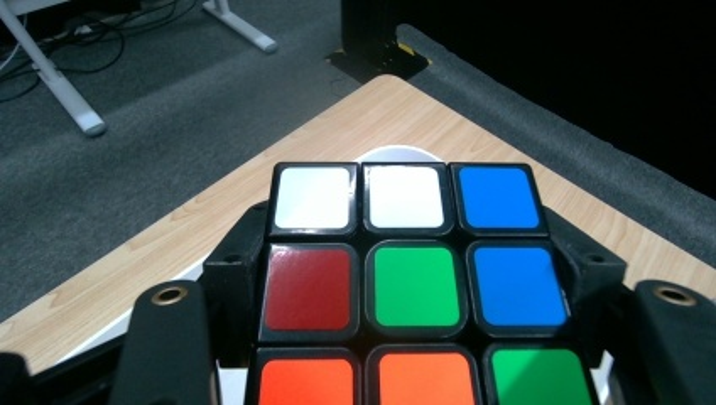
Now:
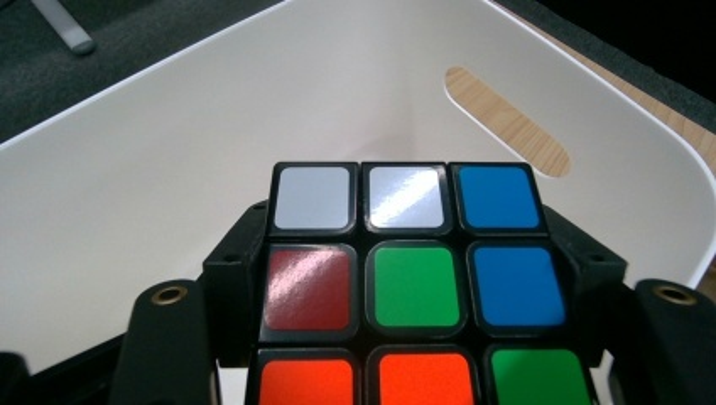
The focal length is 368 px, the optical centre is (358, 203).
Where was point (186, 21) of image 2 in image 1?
[191, 104]
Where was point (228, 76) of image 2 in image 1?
hidden
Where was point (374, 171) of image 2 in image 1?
moved
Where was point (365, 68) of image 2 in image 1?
hidden
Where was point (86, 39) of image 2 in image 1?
[99, 122]
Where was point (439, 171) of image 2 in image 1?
moved
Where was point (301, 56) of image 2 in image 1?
hidden
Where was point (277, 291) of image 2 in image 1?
moved
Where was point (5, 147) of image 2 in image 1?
hidden
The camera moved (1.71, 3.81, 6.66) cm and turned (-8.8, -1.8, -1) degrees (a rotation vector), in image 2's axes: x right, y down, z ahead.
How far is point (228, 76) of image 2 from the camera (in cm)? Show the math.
Same point in image 1: hidden, so can't triangulate
Depth by eye ≈ 16.6 cm
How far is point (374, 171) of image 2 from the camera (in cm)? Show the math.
Same point in image 1: it moved, so can't triangulate
Depth by eye ≈ 9.1 cm
